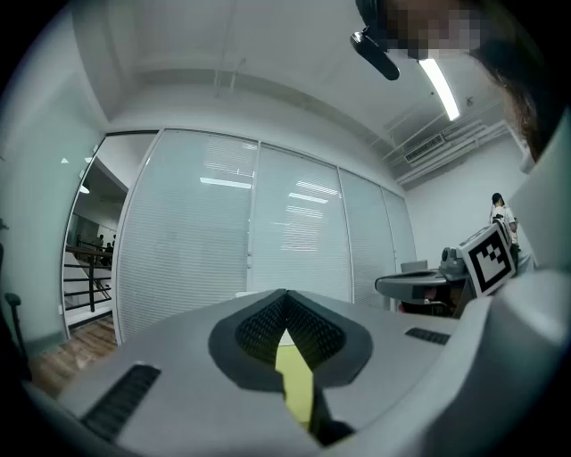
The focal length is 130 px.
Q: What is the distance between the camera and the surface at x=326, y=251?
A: ~1.3 metres
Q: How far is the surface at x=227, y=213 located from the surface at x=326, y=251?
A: ~1.0 metres
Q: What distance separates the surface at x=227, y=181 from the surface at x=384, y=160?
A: ~3.4 metres
